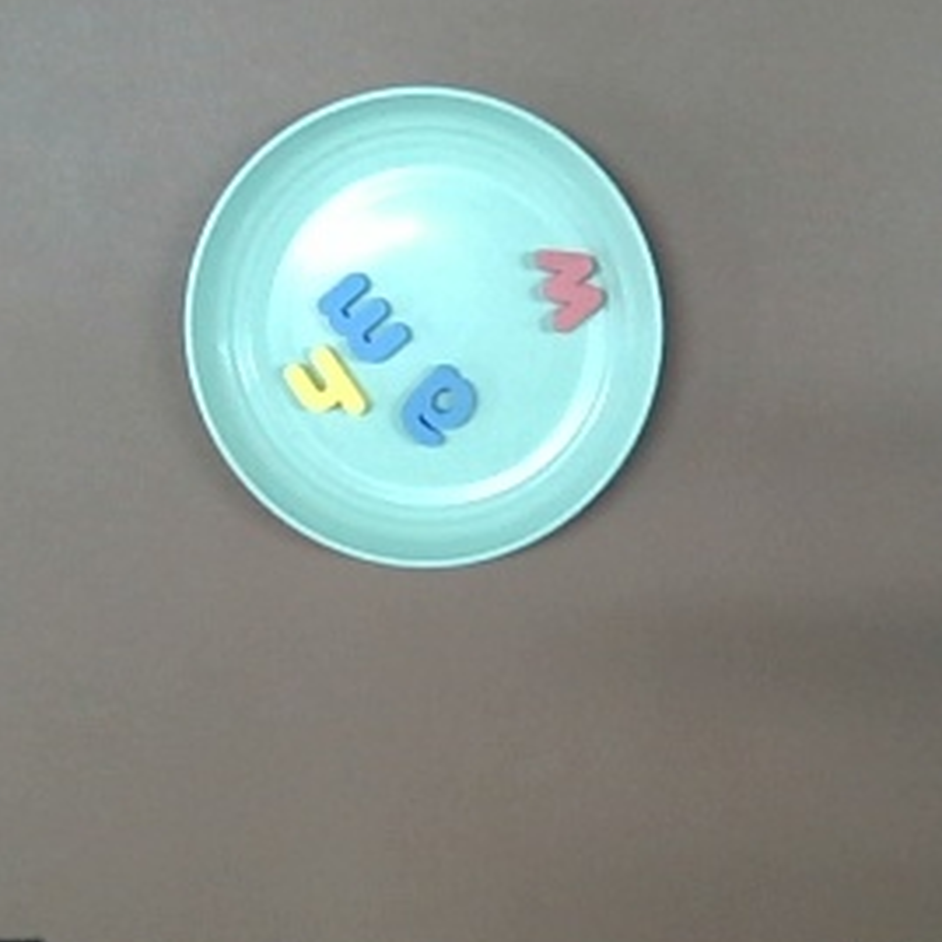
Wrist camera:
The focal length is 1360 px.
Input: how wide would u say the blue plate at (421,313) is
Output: 198 millimetres.
